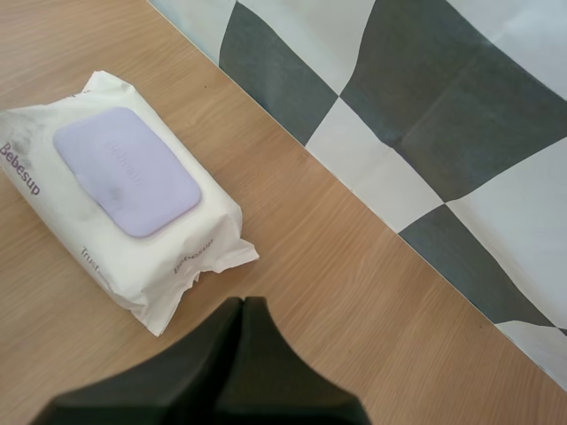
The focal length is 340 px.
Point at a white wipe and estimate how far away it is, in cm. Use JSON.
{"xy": [146, 274], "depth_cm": 24.7}
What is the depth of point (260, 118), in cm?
42.5
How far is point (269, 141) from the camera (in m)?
0.415
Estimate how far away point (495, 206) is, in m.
0.290
